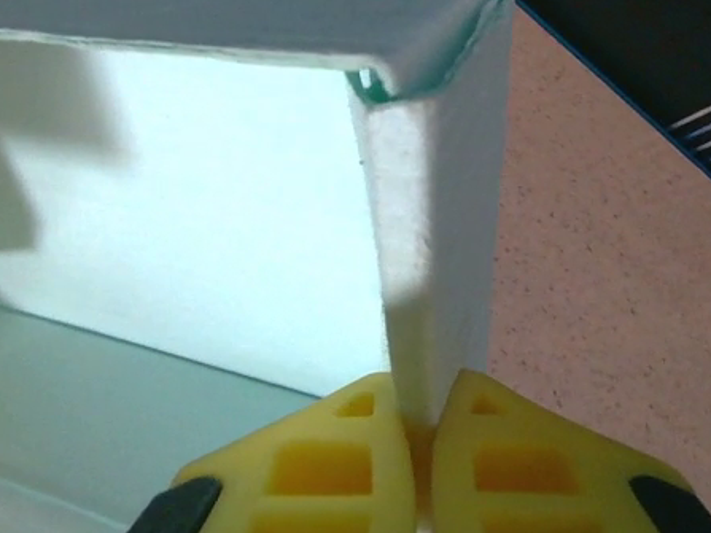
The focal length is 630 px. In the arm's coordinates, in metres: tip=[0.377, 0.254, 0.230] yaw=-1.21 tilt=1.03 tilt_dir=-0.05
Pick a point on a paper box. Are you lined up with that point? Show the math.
Paper box: pixel (199, 180)
Going straight down, the gripper lands at: (134, 451)
Offset right in the picture ≈ -0.028 m, ignoring height (the point only appears right of the landing spot because of the viewpoint)
Offset up in the picture ≈ 0.049 m
Picture right, in the arm's axes = (cos(yaw), sin(yaw)) = (cos(-1.21), sin(-1.21)) = (0.353, -0.936)
Picture up, in the arm's axes = (-sin(yaw), cos(yaw)) = (0.936, 0.353)
Move = offset right * picture right + offset up * picture up = -0.028 * (0.353, -0.936) + 0.049 * (0.936, 0.353) = (0.036, 0.044) m
Goal = tip + move = (0.377, 0.254) + (0.036, 0.044) = (0.413, 0.298) m
Length of the move = sqrt(0.036^2 + 0.044^2) = 0.057 m
Lined up (within 0.02 m)? 0.057 >= 0.02, so no
